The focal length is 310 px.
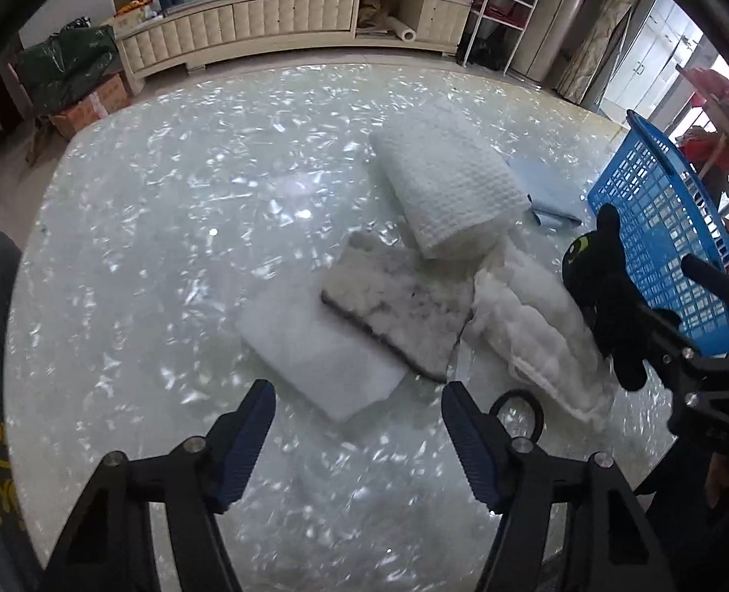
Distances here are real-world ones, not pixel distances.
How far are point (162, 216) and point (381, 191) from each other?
0.606ft

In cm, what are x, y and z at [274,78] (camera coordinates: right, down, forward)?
(-11.0, -27.3, 29.5)

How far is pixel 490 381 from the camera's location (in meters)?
0.19

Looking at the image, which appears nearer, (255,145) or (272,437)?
(272,437)

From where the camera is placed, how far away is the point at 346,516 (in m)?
0.14

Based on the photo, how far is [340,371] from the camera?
0.17 m

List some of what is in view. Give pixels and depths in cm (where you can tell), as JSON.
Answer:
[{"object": "black ring", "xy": [518, 412]}, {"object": "folded white waffle towel", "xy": [445, 184], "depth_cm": 19.5}, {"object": "grey-white furry mat", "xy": [401, 298], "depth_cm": 19.1}, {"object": "white quilted cloth", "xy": [535, 328], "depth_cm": 18.2}, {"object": "light blue cloth", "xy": [550, 189], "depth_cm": 27.2}]

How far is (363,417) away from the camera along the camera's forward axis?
171mm

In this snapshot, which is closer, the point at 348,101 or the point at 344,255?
the point at 344,255

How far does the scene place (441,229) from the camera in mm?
189

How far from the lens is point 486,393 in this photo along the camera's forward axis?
18.3 centimetres

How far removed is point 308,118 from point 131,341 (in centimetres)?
25.8

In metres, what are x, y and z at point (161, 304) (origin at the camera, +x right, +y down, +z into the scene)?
(-0.143, 0.005, 0.180)

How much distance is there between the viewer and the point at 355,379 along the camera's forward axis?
167 mm

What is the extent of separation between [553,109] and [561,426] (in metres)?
0.50

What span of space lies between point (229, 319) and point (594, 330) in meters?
0.26

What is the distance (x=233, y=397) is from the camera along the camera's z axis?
0.541 ft

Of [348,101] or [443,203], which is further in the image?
[348,101]
